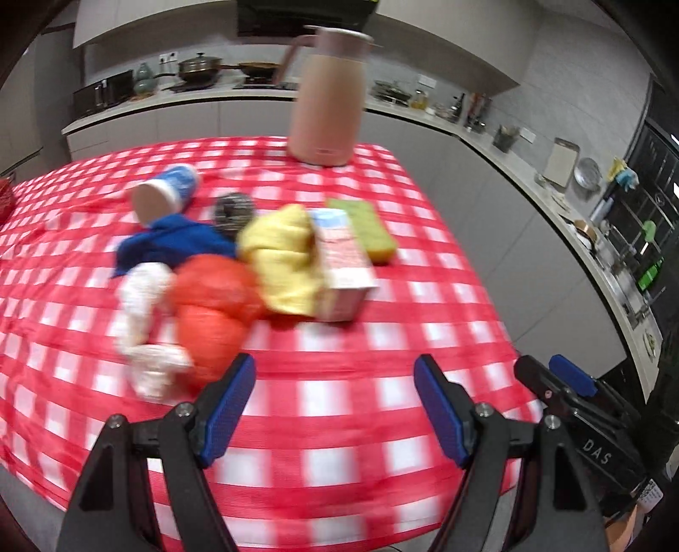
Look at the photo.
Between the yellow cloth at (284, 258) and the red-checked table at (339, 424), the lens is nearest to the red-checked table.
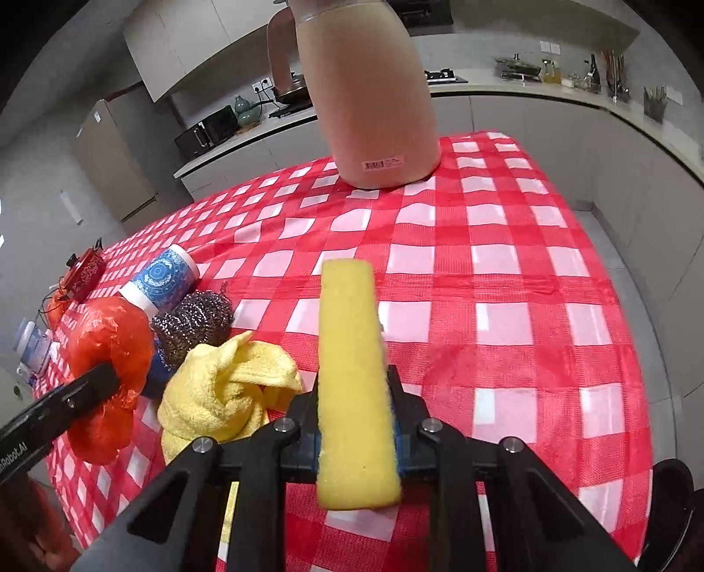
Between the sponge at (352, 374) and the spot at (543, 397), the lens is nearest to the sponge at (352, 374).
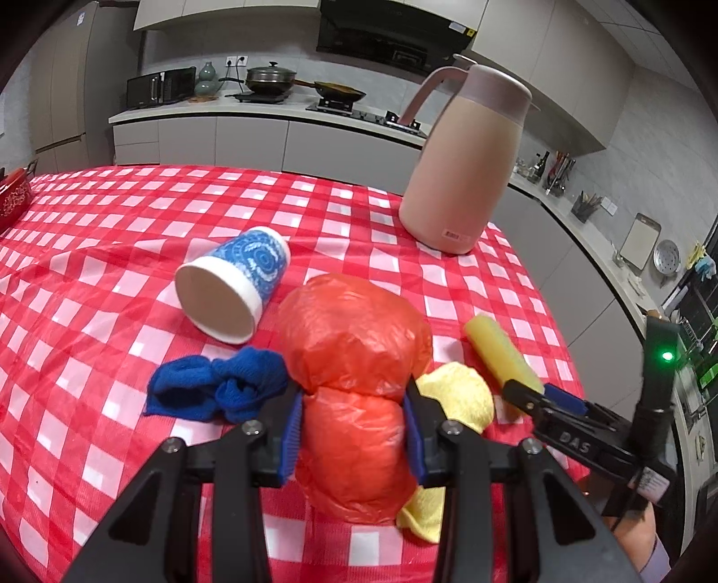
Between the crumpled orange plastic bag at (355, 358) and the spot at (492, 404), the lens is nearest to the crumpled orange plastic bag at (355, 358).
